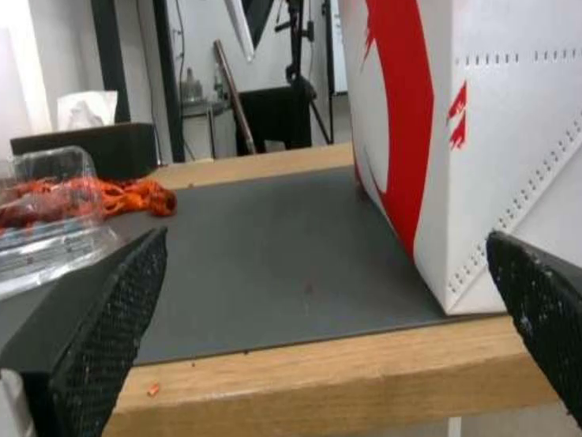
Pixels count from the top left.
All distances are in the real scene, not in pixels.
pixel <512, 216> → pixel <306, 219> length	0.23 m.
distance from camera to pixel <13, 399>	0.06 m.
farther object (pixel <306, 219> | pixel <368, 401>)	Pixel <306, 219>.
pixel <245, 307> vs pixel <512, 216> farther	Pixel <245, 307>.
